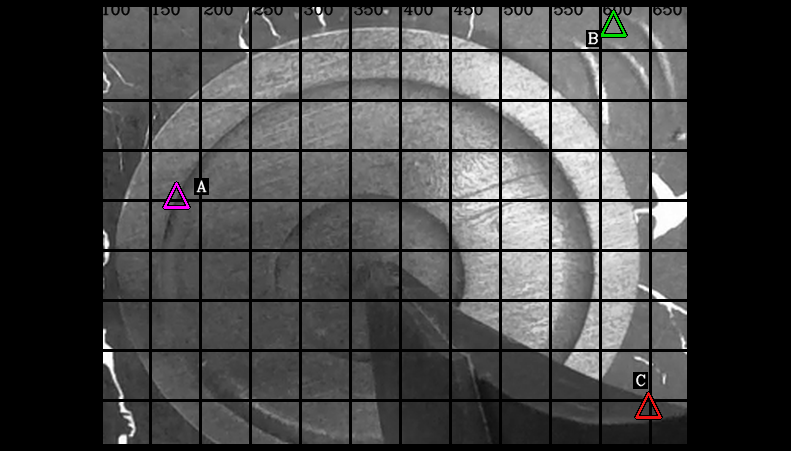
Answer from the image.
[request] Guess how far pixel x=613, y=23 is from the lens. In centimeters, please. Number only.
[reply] 14.2
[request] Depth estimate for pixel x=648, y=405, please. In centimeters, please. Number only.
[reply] 8.0
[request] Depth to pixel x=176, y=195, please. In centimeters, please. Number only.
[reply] 13.6
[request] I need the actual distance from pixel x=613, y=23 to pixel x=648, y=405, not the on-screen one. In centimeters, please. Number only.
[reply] 8.6
